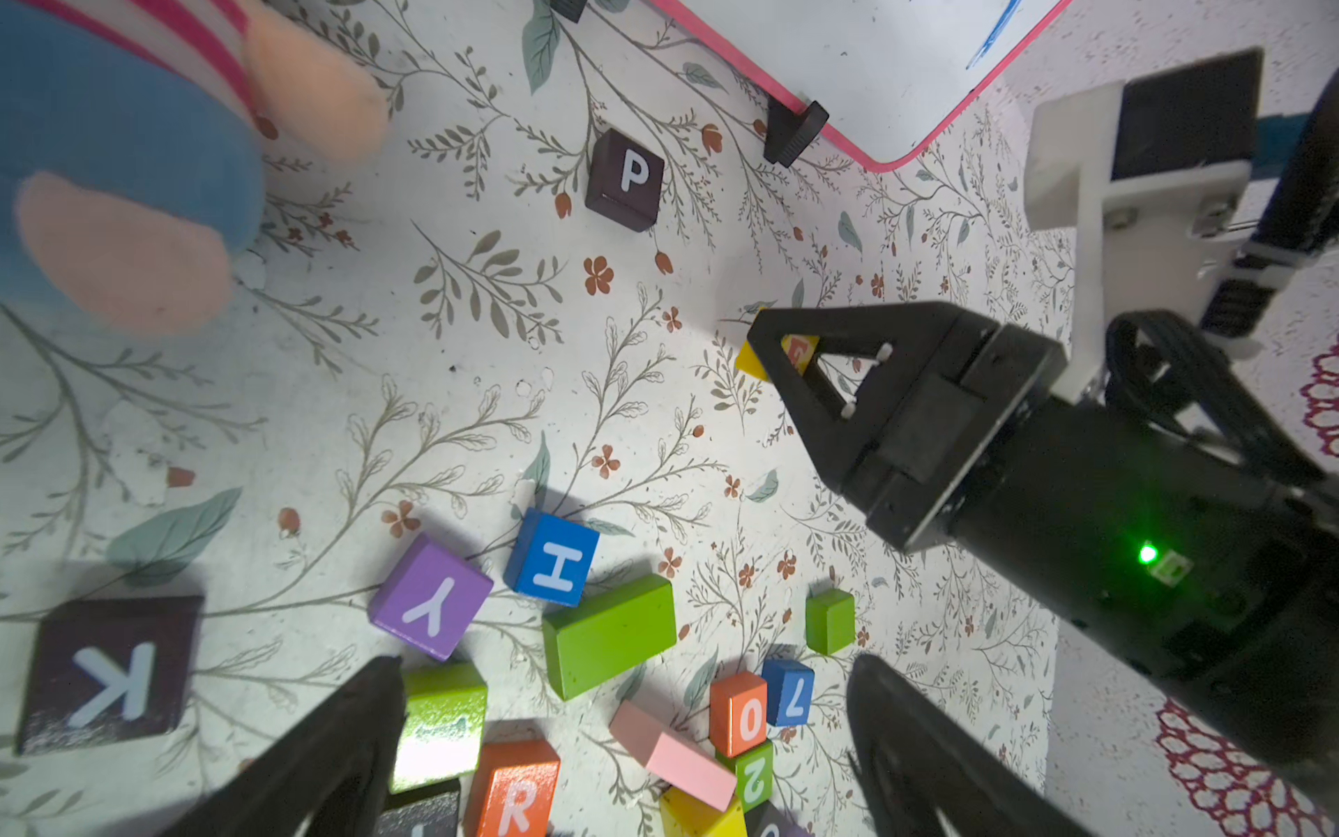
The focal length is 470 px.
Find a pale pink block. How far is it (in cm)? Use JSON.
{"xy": [662, 751], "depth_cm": 19.5}
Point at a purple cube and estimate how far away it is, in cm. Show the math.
Position in the image: (425, 605)
Opposite edges: (391, 573), (468, 624)
Size in pixels = sqrt((468 - 391)^2 + (624 - 573)^2) = 92 px
Physical size: about 3.1 cm
Distance from the camera = focal length * physical size / size in pixels = 470 * 3.1 / 92 = 15.8 cm
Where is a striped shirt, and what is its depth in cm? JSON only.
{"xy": [188, 36], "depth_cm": 9.4}
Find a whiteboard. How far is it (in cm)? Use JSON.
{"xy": [872, 56], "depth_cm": 24.6}
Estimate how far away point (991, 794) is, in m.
0.060
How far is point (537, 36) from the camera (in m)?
0.194
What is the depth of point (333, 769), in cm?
7.2
